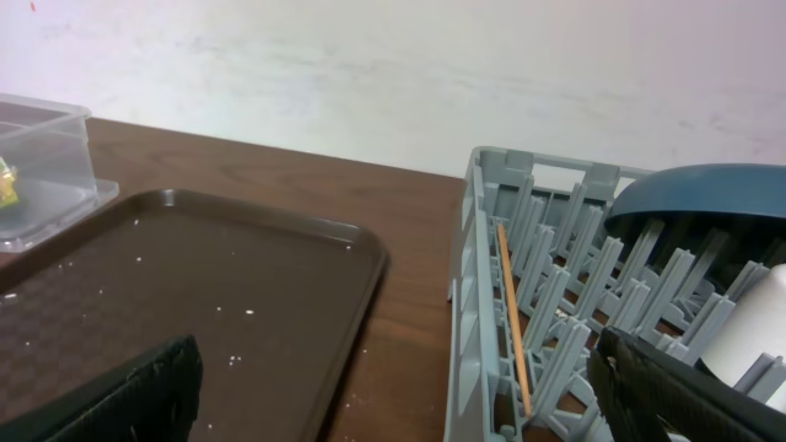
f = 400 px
How far does the arm still need to advance before the fingertips are even with the brown tray located at <236, 271>? I need it in centimeters. Roughly is fine.
=> roughly 24 cm
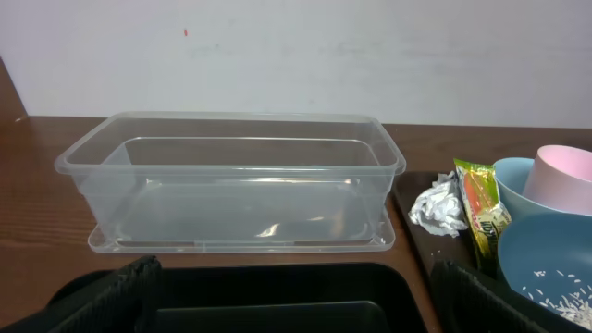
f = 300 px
How far does the arm still need to advance before the fingertips are even with the pale pink cup located at <558, 188>? I need it in centimeters. Roughly is fine.
=> roughly 20 cm
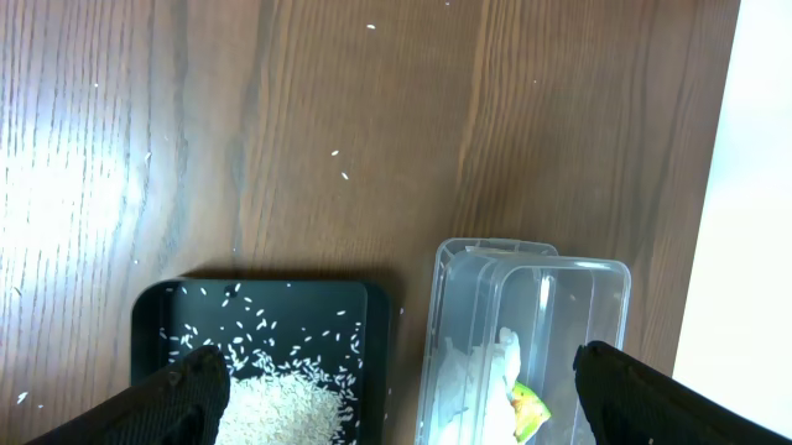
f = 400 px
How far does the arm still need to advance before the fingertips are even with the black tray located at <301, 303>? I need it in centimeters. Roughly is fine.
=> roughly 21 cm
